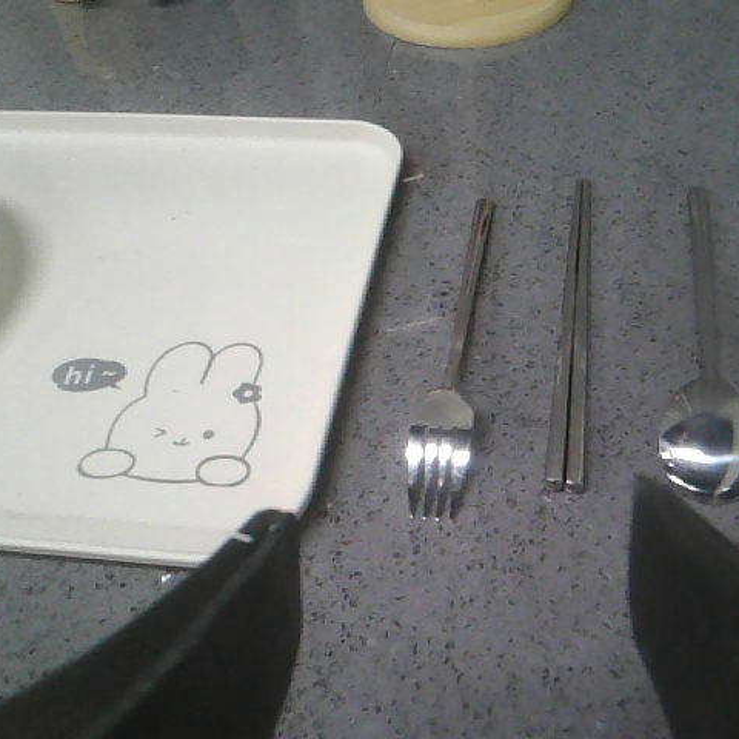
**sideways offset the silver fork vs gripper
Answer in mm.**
left by 10 millimetres

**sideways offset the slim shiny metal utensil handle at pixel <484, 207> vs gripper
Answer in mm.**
right by 10 millimetres

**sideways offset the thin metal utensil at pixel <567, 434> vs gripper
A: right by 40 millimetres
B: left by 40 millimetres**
A: right by 40 millimetres

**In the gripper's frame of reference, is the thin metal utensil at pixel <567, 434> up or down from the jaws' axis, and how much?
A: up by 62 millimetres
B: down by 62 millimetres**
B: down by 62 millimetres

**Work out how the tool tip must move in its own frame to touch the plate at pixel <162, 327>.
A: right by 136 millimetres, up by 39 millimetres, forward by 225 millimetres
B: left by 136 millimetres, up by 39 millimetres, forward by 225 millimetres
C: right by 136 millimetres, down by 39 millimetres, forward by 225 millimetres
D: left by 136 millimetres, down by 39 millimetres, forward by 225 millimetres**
D: left by 136 millimetres, down by 39 millimetres, forward by 225 millimetres

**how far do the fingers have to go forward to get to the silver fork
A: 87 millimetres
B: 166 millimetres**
B: 166 millimetres

